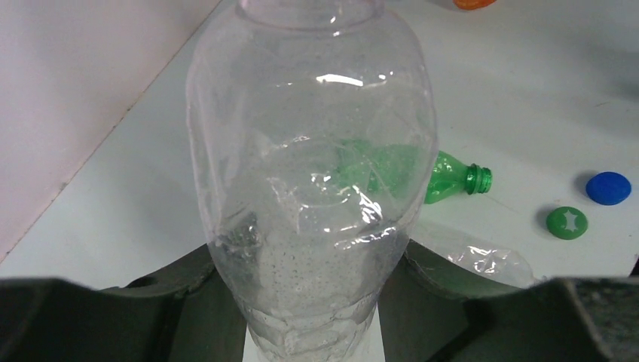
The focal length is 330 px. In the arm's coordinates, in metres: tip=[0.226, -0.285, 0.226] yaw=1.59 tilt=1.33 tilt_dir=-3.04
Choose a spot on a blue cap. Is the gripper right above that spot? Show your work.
Blue cap: at (609, 188)
Going straight down, the gripper lands at: (382, 282)
Error right in the picture ≈ 0.215 m
Error up in the picture ≈ 0.071 m
Picture right, in the arm's axes = (cos(yaw), sin(yaw)) = (cos(1.59), sin(1.59)) = (-0.019, 1.000)
Picture up, in the arm's axes = (-sin(yaw), cos(yaw)) = (-1.000, -0.019)
Move = error right · picture right + error up · picture up = 0.215 · (-0.019, 1.000) + 0.071 · (-1.000, -0.019) = (-0.075, 0.214) m
Target = tip + move = (0.226, -0.285) + (-0.075, 0.214) = (0.151, -0.071) m
Distance to move = √((-0.075)² + 0.214²) = 0.227 m
Lined up (within 0.02 m)? 0.227 ≥ 0.02, so no
